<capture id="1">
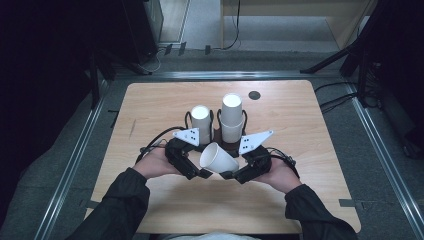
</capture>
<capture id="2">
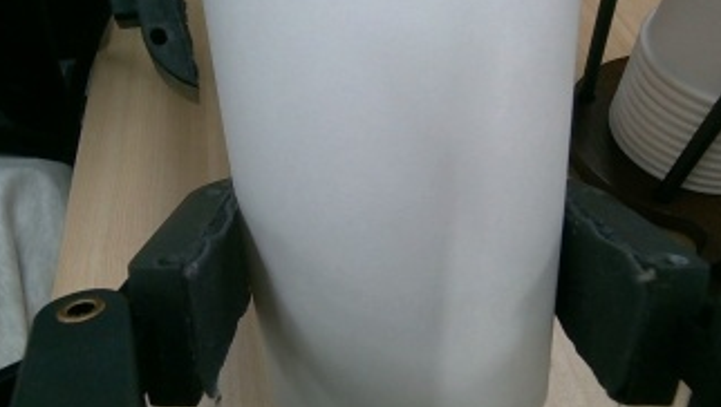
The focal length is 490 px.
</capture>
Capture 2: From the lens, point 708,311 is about 6.8 cm away.
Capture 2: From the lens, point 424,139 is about 6.6 cm away.
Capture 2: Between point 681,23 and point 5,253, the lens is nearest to point 681,23.
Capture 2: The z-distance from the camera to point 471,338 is 7.8 cm.
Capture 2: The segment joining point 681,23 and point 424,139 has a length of 16.3 cm.
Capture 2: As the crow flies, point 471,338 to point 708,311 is 3.3 cm.
